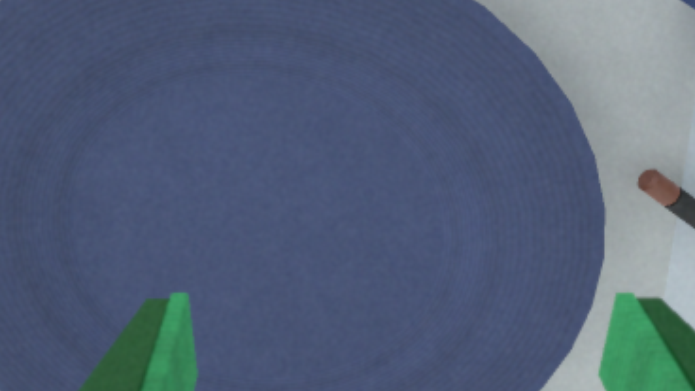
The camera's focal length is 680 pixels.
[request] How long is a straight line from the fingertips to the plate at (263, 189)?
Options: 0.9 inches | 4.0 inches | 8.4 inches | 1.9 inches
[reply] 4.0 inches
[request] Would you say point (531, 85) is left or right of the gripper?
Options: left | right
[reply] right
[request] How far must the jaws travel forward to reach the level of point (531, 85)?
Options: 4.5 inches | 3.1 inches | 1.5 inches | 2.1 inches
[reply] 3.1 inches
